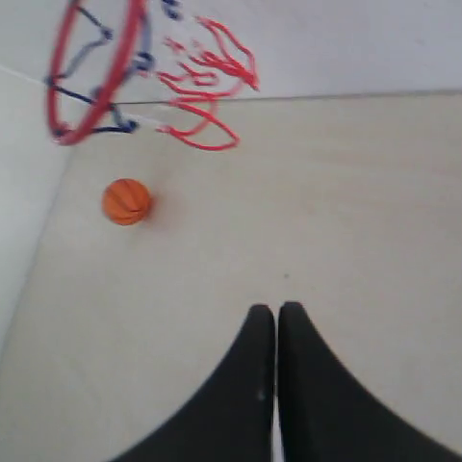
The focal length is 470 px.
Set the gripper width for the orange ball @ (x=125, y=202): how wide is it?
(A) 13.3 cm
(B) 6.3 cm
(B) 6.3 cm
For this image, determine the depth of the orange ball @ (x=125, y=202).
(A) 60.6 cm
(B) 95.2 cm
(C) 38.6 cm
(A) 60.6 cm
